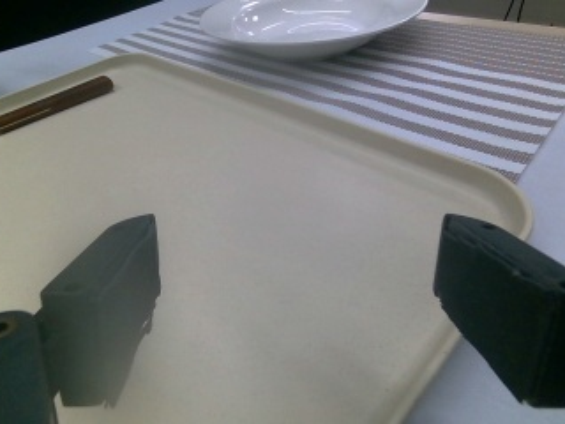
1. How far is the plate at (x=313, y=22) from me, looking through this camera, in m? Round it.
0.41 meters
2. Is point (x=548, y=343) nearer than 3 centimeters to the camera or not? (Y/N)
N
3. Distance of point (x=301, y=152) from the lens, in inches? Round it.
9 inches
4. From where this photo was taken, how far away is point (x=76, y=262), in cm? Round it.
7 centimeters
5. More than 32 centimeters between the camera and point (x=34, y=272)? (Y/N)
N
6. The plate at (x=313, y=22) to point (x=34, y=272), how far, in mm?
366 millimeters
